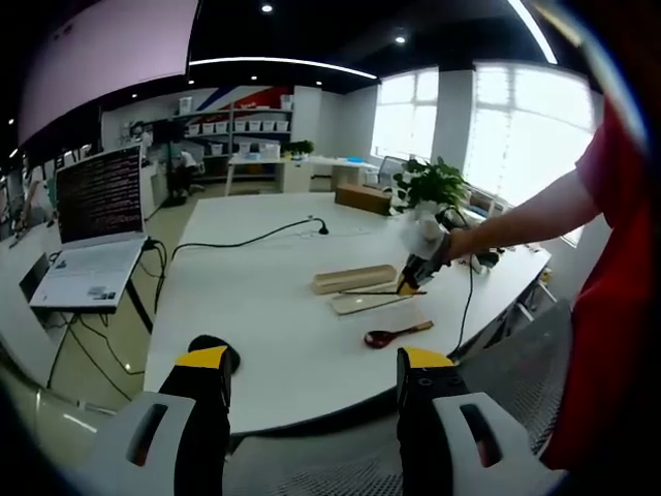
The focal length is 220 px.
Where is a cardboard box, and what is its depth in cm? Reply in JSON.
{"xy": [349, 195], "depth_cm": 115.2}
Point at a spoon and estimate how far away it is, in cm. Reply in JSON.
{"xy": [377, 340], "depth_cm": 38.7}
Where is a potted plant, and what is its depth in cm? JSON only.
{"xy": [430, 188], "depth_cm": 102.7}
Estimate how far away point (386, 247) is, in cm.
77.9
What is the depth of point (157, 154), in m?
3.02
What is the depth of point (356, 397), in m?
0.29
